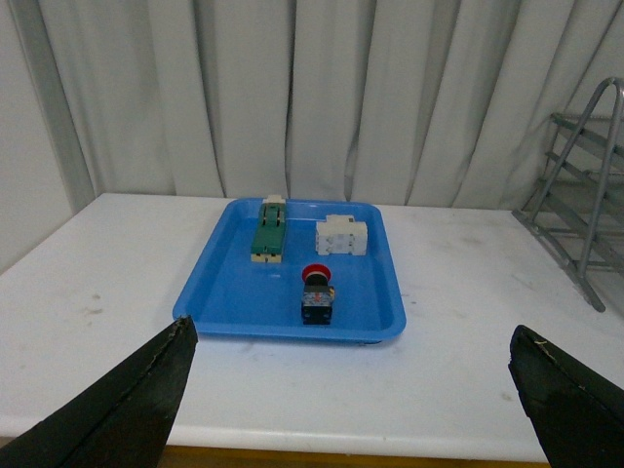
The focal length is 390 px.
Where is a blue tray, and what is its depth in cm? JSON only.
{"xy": [224, 297], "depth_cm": 50.1}
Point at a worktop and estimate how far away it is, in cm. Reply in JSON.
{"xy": [468, 322], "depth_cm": 47.4}
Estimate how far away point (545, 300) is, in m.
0.511
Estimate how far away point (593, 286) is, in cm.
54.0
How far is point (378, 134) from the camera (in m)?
0.653
